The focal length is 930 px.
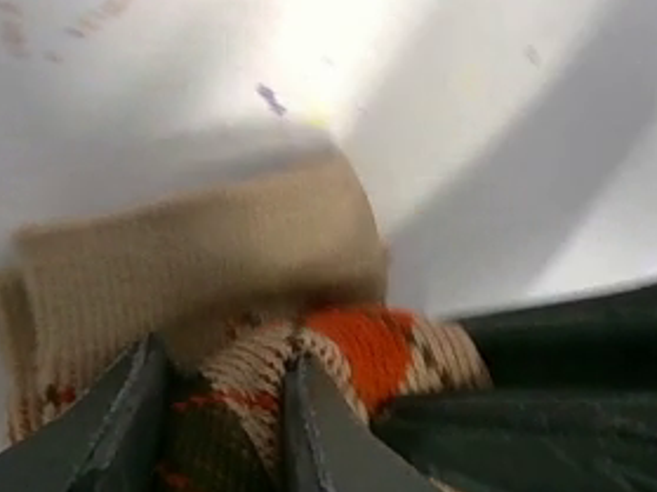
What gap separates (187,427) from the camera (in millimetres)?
132

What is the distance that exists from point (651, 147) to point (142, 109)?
15.7cm

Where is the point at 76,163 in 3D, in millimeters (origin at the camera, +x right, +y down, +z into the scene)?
(-43, -14, 154)

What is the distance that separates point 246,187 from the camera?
171mm

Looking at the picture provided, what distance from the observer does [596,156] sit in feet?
0.803

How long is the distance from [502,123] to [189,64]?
0.086 m

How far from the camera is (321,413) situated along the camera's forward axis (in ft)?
0.369

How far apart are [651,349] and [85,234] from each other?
0.314 feet

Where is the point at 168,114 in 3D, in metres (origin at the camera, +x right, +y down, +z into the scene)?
(-0.029, -0.023, 0.163)

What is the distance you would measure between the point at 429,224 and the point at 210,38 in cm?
7.2

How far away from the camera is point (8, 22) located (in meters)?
0.141

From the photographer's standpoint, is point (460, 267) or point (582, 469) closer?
point (582, 469)

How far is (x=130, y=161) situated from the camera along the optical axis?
6.31 inches

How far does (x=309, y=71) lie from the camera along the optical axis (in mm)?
181

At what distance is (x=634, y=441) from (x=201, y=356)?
7.0 cm

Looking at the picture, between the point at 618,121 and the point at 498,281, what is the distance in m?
0.055

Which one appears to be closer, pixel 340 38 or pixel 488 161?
pixel 340 38

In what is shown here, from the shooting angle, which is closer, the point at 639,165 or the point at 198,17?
the point at 198,17

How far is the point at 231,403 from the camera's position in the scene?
0.442 ft

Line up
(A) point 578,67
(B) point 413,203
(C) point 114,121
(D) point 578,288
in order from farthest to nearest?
(D) point 578,288 → (A) point 578,67 → (B) point 413,203 → (C) point 114,121

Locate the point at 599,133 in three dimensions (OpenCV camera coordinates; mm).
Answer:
(69, -29, 243)

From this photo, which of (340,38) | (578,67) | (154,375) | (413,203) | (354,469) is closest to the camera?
(354,469)

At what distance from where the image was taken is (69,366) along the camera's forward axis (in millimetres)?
147
